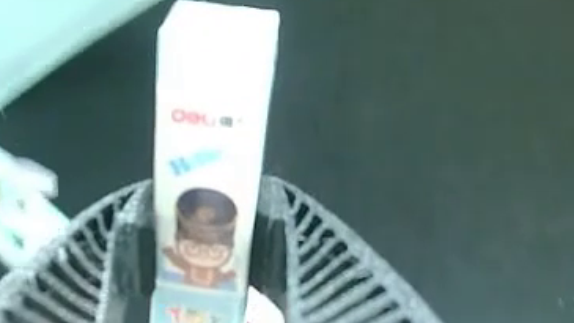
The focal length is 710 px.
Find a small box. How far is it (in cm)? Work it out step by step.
Location: (216, 118)
Edge pixels: (153, 178), (258, 189)
Size in the image = √((258 - 153)² + (189 - 178)²) = 106 px
True size ≈ 1.8 cm
Depth = focal length × true size / size in the image = 710 × 1.8 / 106 = 12.1 cm
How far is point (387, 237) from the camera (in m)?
0.327
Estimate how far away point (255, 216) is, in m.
0.127
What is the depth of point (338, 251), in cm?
11.5
